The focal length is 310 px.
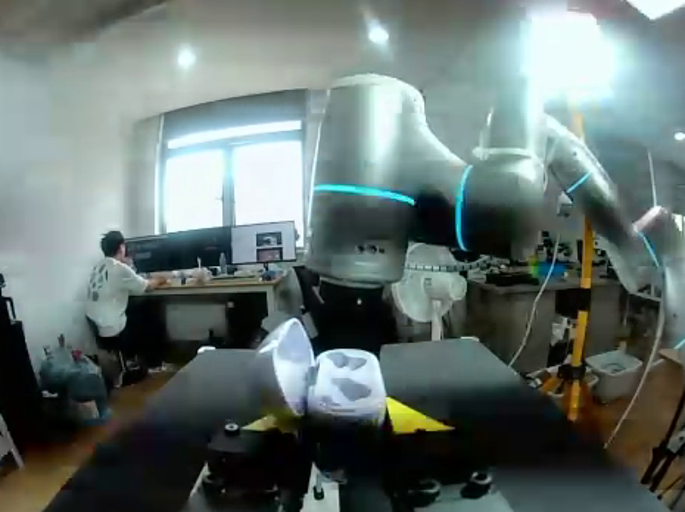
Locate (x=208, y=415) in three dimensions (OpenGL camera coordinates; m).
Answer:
(-0.211, -0.244, -0.403)

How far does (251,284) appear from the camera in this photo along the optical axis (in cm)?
209.3

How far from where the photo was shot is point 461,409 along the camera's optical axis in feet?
1.306

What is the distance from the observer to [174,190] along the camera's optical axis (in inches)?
112.29

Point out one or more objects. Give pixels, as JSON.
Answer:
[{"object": "open case", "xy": [343, 383]}]

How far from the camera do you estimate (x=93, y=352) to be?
1.892 metres

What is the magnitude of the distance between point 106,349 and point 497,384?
2.523m

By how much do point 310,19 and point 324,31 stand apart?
0.566 feet

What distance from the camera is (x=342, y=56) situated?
2352 mm

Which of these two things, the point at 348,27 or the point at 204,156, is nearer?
the point at 348,27

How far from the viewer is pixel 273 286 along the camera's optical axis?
210.7 centimetres

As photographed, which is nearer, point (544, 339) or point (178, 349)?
point (544, 339)

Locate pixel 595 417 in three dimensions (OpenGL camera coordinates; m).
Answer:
(1.326, -0.796, -1.036)

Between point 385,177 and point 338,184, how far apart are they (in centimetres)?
3.9

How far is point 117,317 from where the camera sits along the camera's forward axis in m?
1.808

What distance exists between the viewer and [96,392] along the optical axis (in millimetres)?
1308

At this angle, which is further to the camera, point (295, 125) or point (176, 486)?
point (295, 125)

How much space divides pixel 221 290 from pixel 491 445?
80.70 inches
